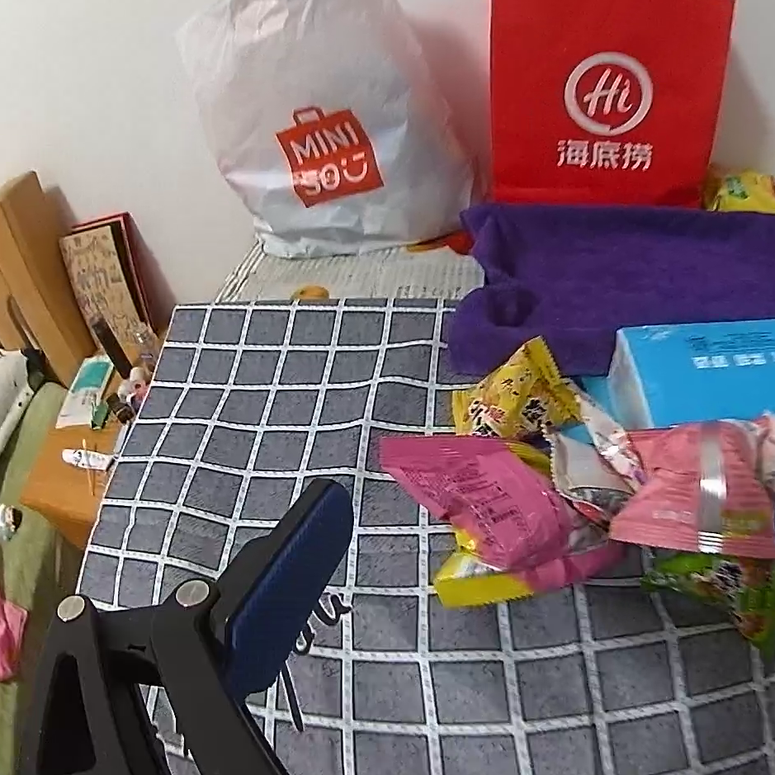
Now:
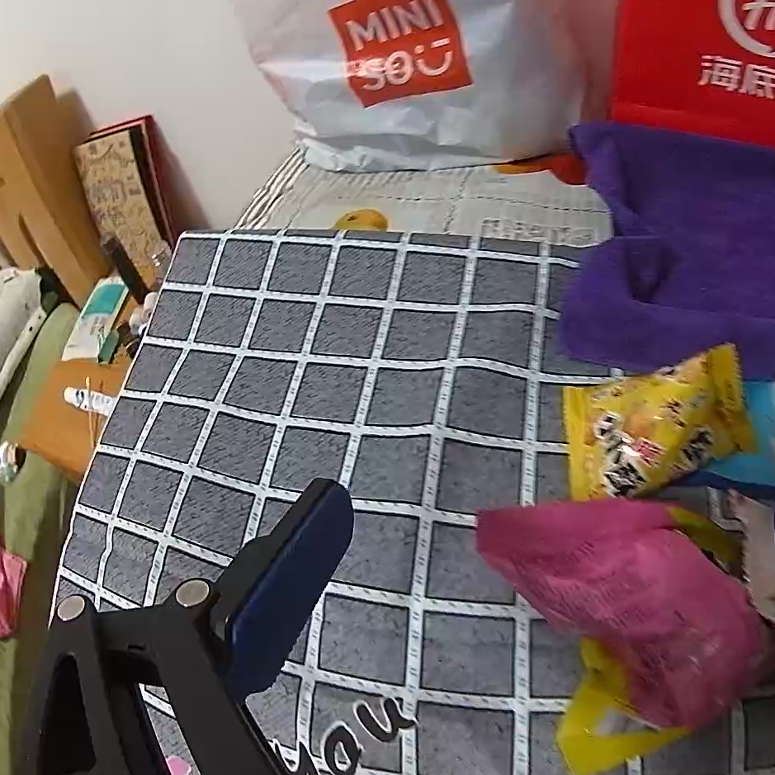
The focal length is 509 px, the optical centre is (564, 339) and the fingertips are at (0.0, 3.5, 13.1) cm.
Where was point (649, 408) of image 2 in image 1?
[495, 386]
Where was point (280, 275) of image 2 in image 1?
[253, 333]
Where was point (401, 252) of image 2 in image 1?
[339, 312]
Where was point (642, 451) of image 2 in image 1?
[493, 414]
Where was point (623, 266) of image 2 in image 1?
[488, 304]
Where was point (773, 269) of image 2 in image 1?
[616, 298]
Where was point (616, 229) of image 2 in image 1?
[486, 282]
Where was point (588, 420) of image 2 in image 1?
[466, 407]
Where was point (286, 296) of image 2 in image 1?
[259, 347]
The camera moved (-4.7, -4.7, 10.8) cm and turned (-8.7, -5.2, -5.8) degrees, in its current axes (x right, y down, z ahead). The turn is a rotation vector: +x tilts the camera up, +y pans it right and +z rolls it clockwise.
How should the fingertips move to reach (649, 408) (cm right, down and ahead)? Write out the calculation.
Match in image 1: (495, 386)
Lens distortion: small
With the camera's turn undone = (495, 386) rotated by (8.7, 5.2, 5.8) degrees = (541, 304)
Disparity in x = 541 - 649 = -108 px
Pixels from centre = 541 - 564 = -23 px
Depth = (focal length * move right - pixels from centre * move ahead) / disparity = (509 * (-4.7) - (-23) * 10.8) / (-108) = (-2392.3 - (-248.4)) / (-108) = -2143.9 / (-108) = 19.9 cm
Right of the camera = (x - centre x) * depth / focal length = (649 - 564) * 19.9 / 509 = 3.3 cm
Down from the camera = (y - centre y) * depth / focal length = (408 - 339) * 19.9 / 509 = 2.7 cm
From the fingertips = (right, down, depth) - fingertips = (3.3, 2.7, 19.9) - (0.0, 3.5, 13.1) = (3.3, -0.8, 6.8) cm
If I closed now, would that point be between the fingertips? no
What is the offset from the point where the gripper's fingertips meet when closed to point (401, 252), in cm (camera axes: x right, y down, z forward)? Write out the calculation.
Match in image 1: (339, 312)
Lens distortion: noticeable, but triangulation still works here
With the camera's turn undone = (339, 312) rotated by (8.7, 5.2, 5.8) degrees = (396, 215)
Disparity in y = 215 - 252 = -37 px
Pixels from centre = 215 - 339 = -124 px
Depth = (focal length * move down - pixels from centre * move ahead) / disparity = (509 * (-4.7) - (-124) * 10.8) / (-37) = (-2392.3 - (-1339.2)) / (-37) = -1053.1 / (-37) = 28.5 cm
Right of the camera ≈ -9.5 cm
Down from the camera ≈ -5.1 cm
From the fingertips = (right, down, depth) - fingertips = (-9.5, -5.1, 28.5) - (0.0, 3.5, 13.1) = (-9.5, -8.6, 15.4) cm
If I closed now, would that point be between the fingertips? no
